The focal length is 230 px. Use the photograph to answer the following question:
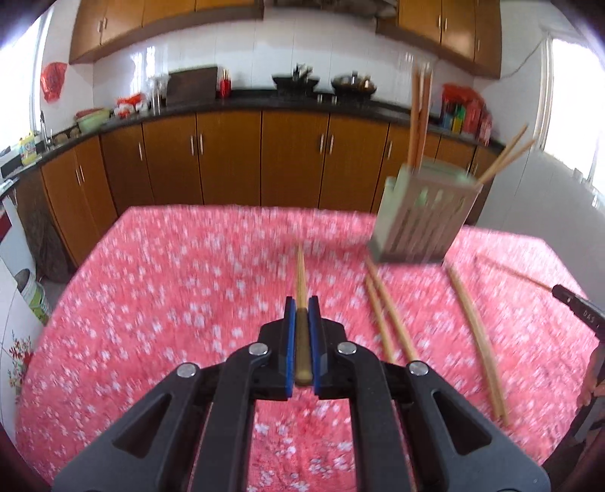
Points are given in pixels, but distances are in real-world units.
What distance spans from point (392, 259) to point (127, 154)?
1.62m

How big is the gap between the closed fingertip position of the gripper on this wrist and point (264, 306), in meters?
0.13

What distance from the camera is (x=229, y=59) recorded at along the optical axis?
1.27 meters

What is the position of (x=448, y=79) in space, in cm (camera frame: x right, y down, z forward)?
(135.8, -155.5, 140.0)

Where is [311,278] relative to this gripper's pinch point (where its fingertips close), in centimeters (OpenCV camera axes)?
(1.3, 0.5, 15.9)

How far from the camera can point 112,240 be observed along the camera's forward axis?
30.0cm

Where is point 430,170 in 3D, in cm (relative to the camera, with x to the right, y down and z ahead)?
(18.5, -10.9, 28.4)

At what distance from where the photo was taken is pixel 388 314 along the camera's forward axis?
252 millimetres

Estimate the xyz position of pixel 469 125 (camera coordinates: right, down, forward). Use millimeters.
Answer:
(1391, -1006, 1355)

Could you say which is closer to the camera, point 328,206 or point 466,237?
point 466,237

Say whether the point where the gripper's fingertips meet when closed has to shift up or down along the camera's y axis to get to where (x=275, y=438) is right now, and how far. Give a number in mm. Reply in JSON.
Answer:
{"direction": "down", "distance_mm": 118}

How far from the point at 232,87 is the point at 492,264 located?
6.174 feet

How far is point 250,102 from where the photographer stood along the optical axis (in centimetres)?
111.9

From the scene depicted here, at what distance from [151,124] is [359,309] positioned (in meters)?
1.48

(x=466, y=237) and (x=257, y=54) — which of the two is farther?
(x=257, y=54)

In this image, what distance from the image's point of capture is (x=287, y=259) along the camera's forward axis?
12.30 inches

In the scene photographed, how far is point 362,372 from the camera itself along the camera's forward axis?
0.215 ft

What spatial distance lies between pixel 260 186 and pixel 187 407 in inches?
56.36

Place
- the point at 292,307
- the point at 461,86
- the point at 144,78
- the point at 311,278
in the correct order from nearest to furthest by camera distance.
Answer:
the point at 292,307 < the point at 311,278 < the point at 144,78 < the point at 461,86

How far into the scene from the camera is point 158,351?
0.18m

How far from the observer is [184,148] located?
3.849 ft

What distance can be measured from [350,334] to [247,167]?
4.190 ft

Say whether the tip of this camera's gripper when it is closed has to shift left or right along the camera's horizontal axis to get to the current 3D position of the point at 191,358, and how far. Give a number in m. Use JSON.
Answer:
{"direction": "left", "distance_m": 0.104}

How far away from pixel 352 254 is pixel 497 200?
2005 mm

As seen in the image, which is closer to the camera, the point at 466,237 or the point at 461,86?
the point at 466,237

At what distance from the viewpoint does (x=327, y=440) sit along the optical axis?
5.49 inches

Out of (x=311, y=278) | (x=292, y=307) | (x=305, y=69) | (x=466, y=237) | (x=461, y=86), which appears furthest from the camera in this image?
(x=461, y=86)
